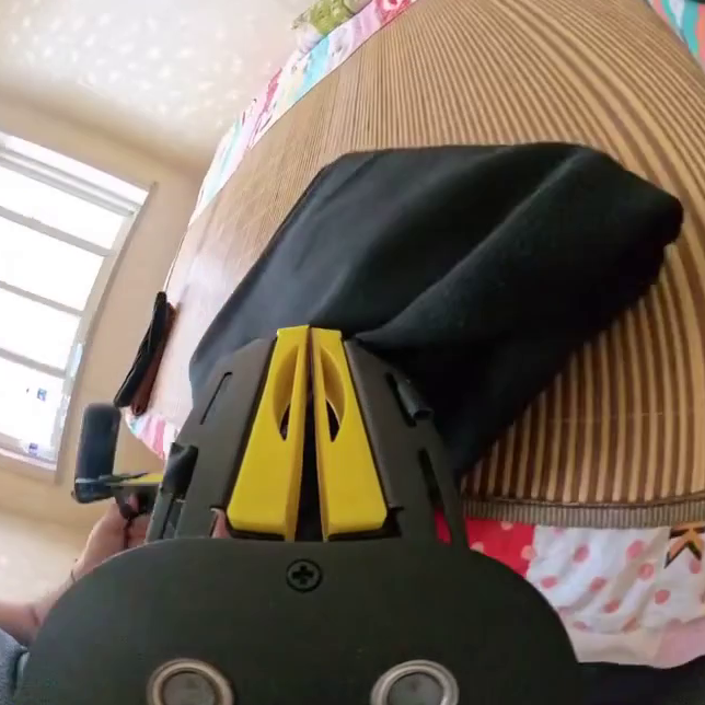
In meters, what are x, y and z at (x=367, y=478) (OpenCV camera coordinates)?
(0.004, 0.030, 0.070)

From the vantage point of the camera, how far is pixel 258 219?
55.4 centimetres

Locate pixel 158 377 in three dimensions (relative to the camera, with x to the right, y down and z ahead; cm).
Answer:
(-58.0, 7.9, 79.9)

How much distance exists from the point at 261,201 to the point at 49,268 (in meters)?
1.75

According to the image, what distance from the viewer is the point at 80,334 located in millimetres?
1323

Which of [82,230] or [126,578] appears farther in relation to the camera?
[82,230]

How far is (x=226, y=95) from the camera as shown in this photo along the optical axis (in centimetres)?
118.2

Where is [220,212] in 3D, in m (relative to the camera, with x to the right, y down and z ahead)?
(-0.399, -0.435, 0.830)

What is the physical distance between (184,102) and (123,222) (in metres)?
0.89

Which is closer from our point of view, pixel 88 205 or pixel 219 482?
pixel 219 482

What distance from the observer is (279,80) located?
94.7cm

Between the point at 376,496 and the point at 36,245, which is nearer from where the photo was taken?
the point at 376,496

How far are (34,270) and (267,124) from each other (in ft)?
5.55

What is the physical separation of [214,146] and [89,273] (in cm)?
113.1

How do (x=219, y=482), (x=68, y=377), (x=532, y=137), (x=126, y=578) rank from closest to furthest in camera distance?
(x=126, y=578), (x=219, y=482), (x=532, y=137), (x=68, y=377)

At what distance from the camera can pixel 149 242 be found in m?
1.52

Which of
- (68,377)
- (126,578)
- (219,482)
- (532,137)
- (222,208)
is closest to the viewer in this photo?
(126,578)

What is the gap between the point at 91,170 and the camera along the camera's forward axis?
1252 mm

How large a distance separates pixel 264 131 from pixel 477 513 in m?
1.07

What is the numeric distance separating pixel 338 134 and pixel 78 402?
1.82 m

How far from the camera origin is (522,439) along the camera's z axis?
155 mm

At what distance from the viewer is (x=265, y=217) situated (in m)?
0.53

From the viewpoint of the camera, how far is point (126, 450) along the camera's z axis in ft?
4.56
